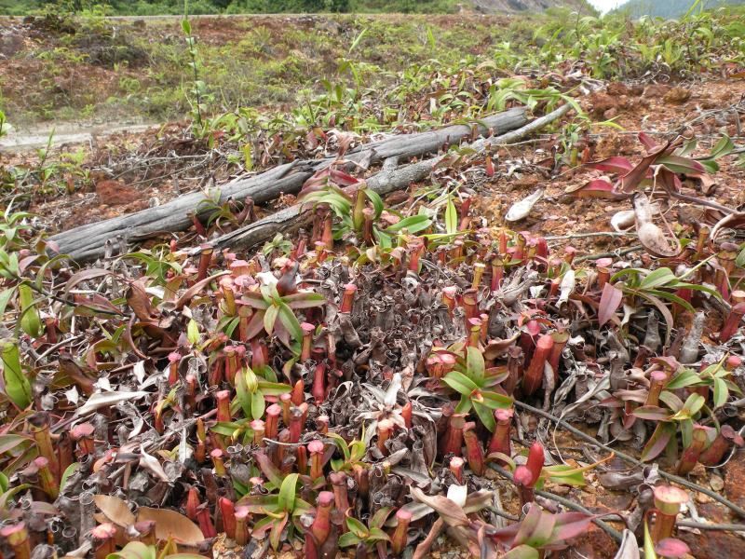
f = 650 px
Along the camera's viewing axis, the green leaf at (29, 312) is 129.2 centimeters out.
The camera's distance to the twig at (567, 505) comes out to 98.8 centimeters.
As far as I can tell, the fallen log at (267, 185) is 199.2 centimeters from the camera.
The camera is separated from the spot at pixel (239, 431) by 108.3 centimeters.
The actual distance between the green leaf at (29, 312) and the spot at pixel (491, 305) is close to 91.4 centimeters.
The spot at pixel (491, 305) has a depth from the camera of 123.1 centimeters.
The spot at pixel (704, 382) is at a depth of 105.2 centimeters.
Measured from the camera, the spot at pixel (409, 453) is 104.6 centimeters away.
